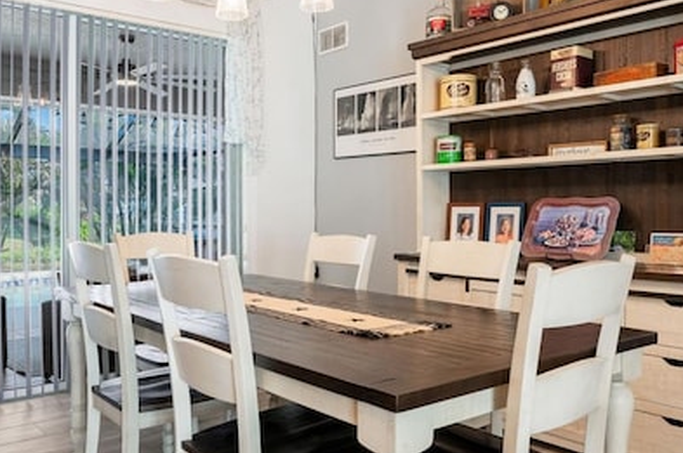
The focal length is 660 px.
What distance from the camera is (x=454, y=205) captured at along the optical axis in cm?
384

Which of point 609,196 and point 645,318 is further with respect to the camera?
point 609,196

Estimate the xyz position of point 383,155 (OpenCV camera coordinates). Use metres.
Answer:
(0.28, -0.48, 4.41)

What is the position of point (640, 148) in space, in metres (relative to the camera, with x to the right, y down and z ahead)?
(1.30, -0.34, 2.92)

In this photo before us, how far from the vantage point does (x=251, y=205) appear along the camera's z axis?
15.3 feet

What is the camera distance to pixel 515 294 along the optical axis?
120 inches

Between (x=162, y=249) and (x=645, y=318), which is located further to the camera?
(x=162, y=249)

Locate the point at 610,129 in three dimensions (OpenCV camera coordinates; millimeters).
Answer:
(1268, -461, 3151)

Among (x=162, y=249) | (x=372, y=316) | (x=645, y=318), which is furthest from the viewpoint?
(x=162, y=249)

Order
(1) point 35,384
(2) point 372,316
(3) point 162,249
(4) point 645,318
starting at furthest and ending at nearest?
(1) point 35,384
(3) point 162,249
(4) point 645,318
(2) point 372,316

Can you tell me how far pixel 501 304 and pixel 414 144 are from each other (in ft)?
6.60

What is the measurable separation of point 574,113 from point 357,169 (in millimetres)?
1662

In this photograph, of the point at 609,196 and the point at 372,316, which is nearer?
the point at 372,316

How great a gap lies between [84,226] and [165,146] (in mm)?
723

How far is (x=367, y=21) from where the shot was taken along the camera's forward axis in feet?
14.8

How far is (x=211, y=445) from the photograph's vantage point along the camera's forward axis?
1796mm

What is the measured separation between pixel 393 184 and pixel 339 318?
7.78ft

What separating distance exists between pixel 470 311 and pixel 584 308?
0.78m

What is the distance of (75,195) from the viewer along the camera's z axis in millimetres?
3795

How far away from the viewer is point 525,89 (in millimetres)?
3267

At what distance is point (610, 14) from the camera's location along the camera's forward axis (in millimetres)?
2880

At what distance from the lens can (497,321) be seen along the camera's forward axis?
203cm

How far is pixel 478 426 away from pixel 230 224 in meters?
2.65
